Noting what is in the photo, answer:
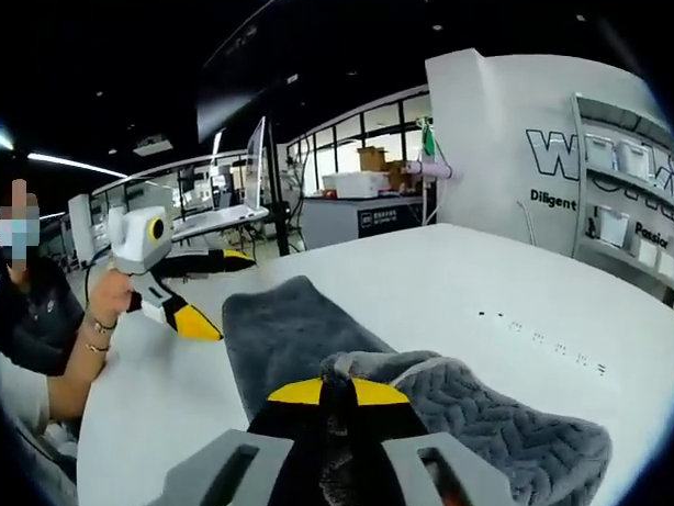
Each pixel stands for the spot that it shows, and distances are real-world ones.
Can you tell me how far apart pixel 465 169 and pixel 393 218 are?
1.110 meters

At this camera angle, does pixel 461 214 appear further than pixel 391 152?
No

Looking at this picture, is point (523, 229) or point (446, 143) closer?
point (523, 229)

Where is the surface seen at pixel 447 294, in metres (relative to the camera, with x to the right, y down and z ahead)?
(0.195, 0.072, 0.372)

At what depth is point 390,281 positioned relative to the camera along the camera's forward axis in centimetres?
43.9

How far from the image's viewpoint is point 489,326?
0.879ft

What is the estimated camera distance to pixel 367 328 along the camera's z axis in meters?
0.301

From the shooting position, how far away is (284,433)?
57mm

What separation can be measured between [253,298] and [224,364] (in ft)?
0.458

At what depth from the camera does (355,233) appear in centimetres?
226.6

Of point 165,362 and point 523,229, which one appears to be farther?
point 523,229

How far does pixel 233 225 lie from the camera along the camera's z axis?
53.1 cm

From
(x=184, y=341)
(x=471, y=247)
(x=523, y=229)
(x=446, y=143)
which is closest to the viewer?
(x=184, y=341)

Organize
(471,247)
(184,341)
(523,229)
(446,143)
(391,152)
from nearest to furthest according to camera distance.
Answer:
(184,341) → (471,247) → (523,229) → (446,143) → (391,152)

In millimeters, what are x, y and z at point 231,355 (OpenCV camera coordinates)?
(-134, 126, 248)

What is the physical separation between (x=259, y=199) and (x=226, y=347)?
0.386m

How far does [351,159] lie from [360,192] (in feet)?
9.538

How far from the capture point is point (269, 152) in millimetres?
662

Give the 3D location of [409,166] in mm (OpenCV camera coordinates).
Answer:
(714, -865, 2091)

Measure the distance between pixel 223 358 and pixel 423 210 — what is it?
258.0 centimetres

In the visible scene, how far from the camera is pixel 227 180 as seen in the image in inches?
207.53

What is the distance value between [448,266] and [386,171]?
2455 millimetres

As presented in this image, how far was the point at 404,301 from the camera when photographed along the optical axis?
0.363 meters
